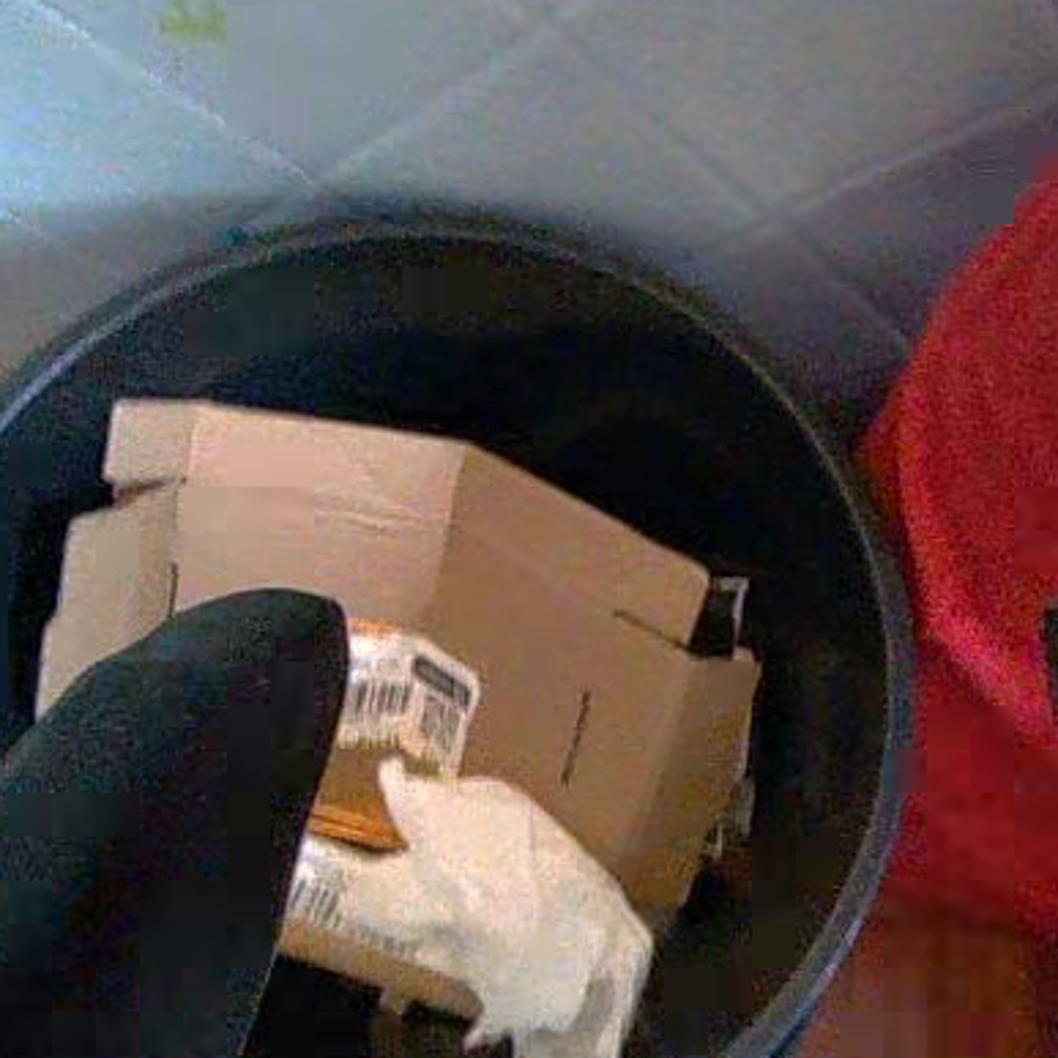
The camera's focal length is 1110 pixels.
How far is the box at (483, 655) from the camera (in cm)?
37.3
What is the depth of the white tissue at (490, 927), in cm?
36.6
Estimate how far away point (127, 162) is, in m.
0.352
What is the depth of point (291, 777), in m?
0.089
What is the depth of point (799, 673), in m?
0.378
